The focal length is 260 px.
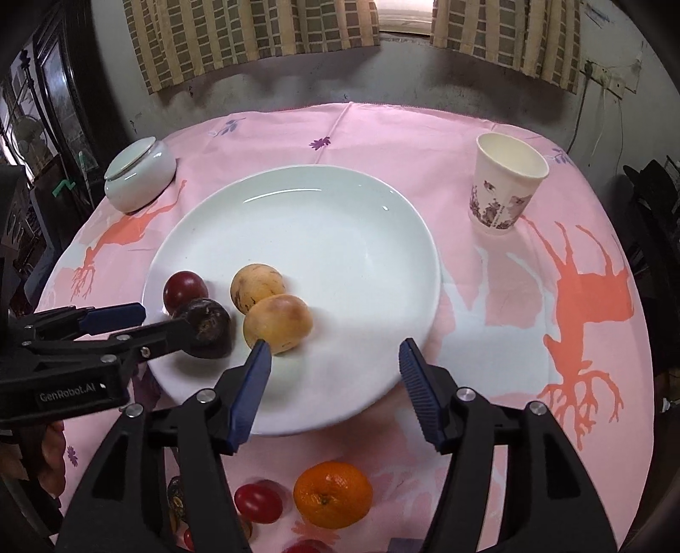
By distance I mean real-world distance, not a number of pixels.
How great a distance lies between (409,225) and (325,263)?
0.260ft

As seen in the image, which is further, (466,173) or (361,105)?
(361,105)

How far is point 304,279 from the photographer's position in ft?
0.716

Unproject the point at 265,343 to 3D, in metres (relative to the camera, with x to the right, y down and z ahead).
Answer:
(-0.032, 0.029, 0.110)

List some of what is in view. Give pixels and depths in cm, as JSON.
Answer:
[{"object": "orange", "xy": [332, 494], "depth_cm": 10.5}]

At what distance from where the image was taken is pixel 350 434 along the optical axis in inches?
5.96

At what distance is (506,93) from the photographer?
0.560 metres

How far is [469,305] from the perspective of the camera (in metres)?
0.190

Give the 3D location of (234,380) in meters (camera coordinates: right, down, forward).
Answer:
(-0.037, 0.037, 0.084)

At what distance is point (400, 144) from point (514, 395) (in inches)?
12.38

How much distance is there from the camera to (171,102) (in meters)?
0.793

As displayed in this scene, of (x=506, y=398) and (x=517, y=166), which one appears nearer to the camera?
(x=506, y=398)

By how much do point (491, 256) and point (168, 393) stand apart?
11.25 inches

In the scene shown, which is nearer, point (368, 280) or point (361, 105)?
point (368, 280)

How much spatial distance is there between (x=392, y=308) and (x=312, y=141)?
0.897 ft

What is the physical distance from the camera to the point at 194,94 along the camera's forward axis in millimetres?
770

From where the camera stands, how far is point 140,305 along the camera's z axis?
0.539ft

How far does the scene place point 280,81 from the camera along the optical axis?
72.5cm
